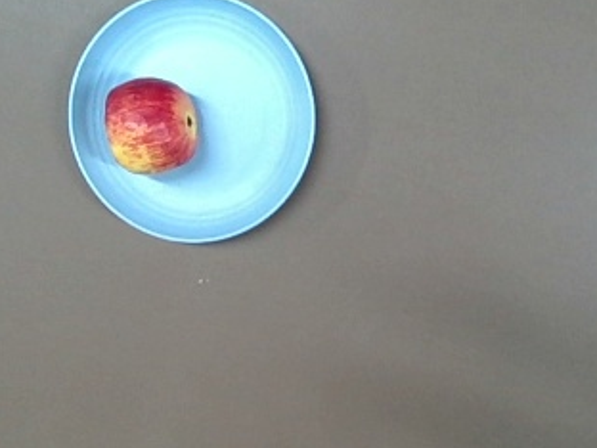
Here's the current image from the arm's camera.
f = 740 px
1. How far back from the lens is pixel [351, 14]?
About 60.9 cm
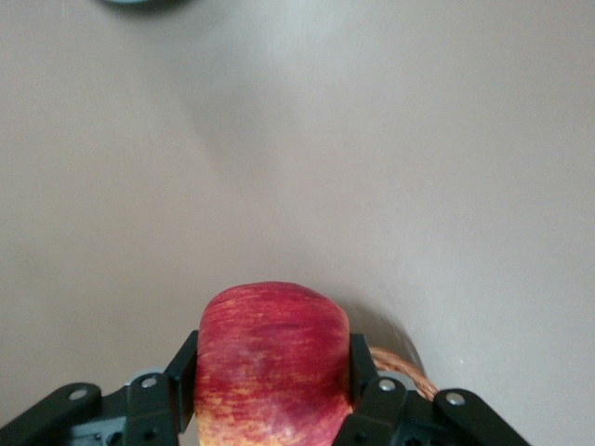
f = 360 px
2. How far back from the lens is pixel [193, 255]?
About 43.2 cm
